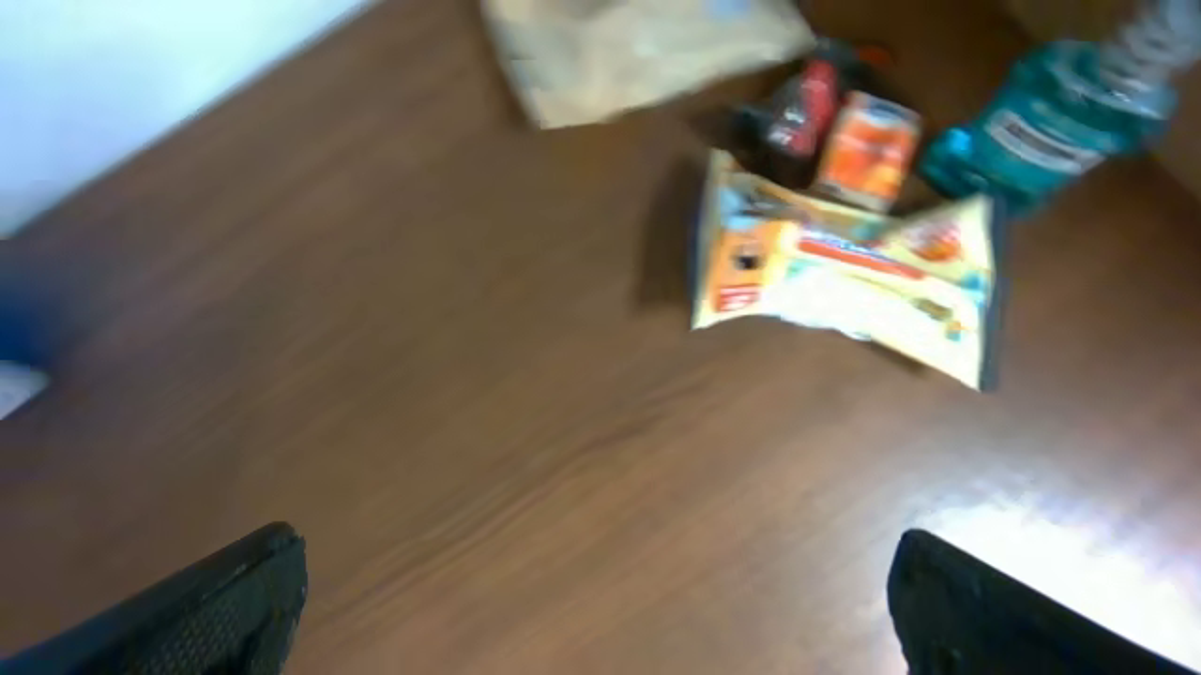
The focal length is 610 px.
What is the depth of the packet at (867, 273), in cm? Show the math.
Real size ≈ 19.7 cm
Endpoints: (698, 245), (994, 294)
Size in pixels = √((994 - 698)² + (294 - 245)²) = 300 px
Distance from the camera = focal length × real size / size in pixels = 610 × 19.7 / 300 = 40.1 cm
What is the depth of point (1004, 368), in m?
0.428
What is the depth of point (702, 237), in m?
0.406
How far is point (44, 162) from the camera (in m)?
0.463
